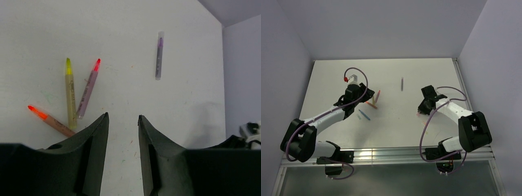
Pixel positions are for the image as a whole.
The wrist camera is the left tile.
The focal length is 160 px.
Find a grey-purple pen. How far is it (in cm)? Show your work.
Pixel: (158, 55)
Endpoints: (157, 80), (161, 30)
Size in the image = √((161 - 157)² + (80 - 30)²) = 50 px
Physical size ≈ 12.6 cm
Distance = focal length · physical size / size in the image = 160 · 12.6 / 50 = 40.3 cm
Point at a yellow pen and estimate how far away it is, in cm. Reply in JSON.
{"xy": [70, 96], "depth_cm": 23.9}
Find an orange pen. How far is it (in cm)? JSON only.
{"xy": [50, 120], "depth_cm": 21.9}
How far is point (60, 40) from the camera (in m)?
0.237
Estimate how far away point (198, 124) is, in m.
0.494
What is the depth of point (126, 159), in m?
0.307
